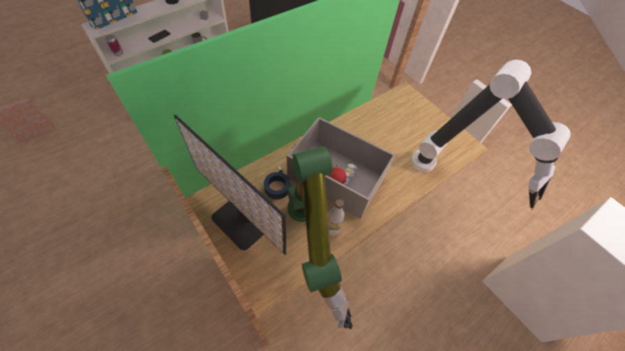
> In terms of distance from the camera, by what margin does the spot at pixel <240, 277> exceed the spot at pixel <503, 71>?
Options: 14 cm | 21 cm | 9 cm | 31 cm
21 cm
> How far is the monitor at <237, 196> from me, looking through this camera?
Options: 114 cm | 60 cm
114 cm
> What depth does the camera see the spot at pixel <139, 152> at?
Options: 148 cm | 251 cm
251 cm
> What distance separates the bottle at <335, 217> from the camera?
Options: 123 cm | 221 cm
123 cm
